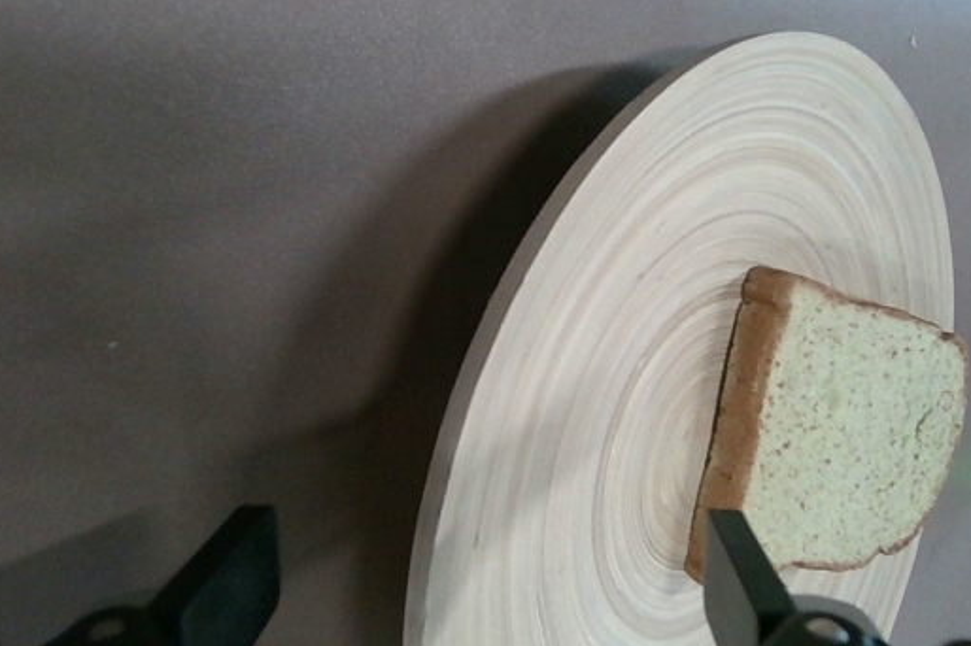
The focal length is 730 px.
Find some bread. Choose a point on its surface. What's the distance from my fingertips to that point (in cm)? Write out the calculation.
Where the fingertips would meet: pixel (490, 553), depth ≈ 16.4 cm
Bread: pixel (843, 399), depth ≈ 28.7 cm
Forward = object depth - fingertip depth = 28.7 - 16.4 = 12.3 cm
Right of the fingertips ≈ 13.1 cm
Down from the fingertips ≈ -1.4 cm
Distance = √(forward² + right² + down²) = √(12.3² + 13.1² + (-1.4)²) = 18.0 cm
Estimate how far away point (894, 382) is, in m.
0.304
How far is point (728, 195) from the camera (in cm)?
24.2
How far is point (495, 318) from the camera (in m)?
0.161
